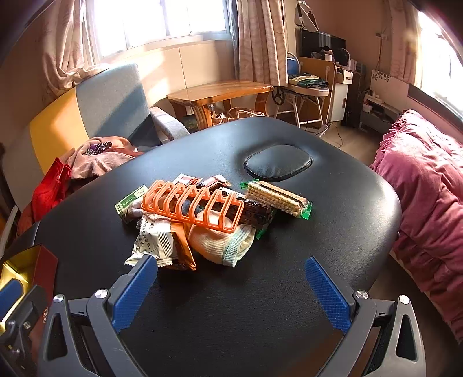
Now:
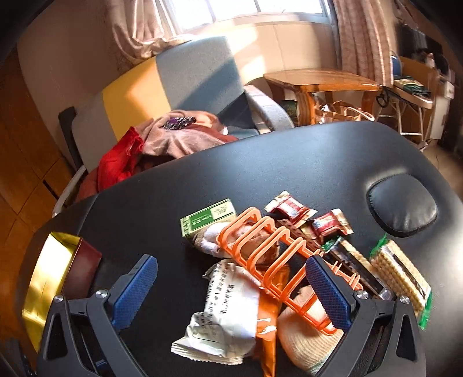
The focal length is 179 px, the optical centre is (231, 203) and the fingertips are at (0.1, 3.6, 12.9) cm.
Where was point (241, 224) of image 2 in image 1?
[153, 188]
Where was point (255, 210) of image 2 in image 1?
[160, 181]
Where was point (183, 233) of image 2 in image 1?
[118, 212]
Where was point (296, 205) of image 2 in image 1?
[189, 178]
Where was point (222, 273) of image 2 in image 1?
[146, 220]
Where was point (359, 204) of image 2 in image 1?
[237, 169]
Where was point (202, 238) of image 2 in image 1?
[132, 208]
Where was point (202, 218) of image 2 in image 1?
[129, 200]
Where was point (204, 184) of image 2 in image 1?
[126, 185]
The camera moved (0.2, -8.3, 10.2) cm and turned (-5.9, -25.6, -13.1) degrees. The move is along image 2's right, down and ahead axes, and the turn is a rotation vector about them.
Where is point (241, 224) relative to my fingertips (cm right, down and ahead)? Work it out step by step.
Match in image 1: (153, 188)
Lens distortion: small
With the camera's turn undone = (153, 188) rotated by (5.9, 25.6, 13.1) degrees = (243, 164)
Parallax in y = 164 - 224 = -60 px
Pixels from centre = 164 - 203 = -39 px
Depth = (focal length * move down - pixels from centre * move ahead) / parallax = (179 * (-8.3) - (-39) * 10.2) / (-60) = (-1485.7 - (-397.8)) / (-60) = -1087.9 / (-60) = 18.1 cm
Right of the camera = (x - centre x) * depth / focal length = (241 - 231) * 18.1 / 179 = 1.0 cm
Down from the camera = (y - centre y) * depth / focal length = (224 - 203) * 18.1 / 179 = 2.1 cm
Offset = (right, down, depth) - fingertips = (1.0, 2.1, 18.1) - (0.1, 3.6, 12.9) = (0.9, -1.5, 5.2) cm
Would closing now pinch that exact spot? no
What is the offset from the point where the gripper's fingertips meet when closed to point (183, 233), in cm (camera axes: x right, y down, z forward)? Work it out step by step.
Match in image 1: (118, 212)
Lens distortion: too large to triangulate
Depth: about 21.9 cm
Right of the camera: about -6.0 cm
Down from the camera: about 3.8 cm
Offset = (right, down, depth) - fingertips = (-6.0, 3.8, 21.9) - (0.1, 3.6, 12.9) = (-6.1, 0.2, 9.0) cm
Would closing now pinch that exact spot? no
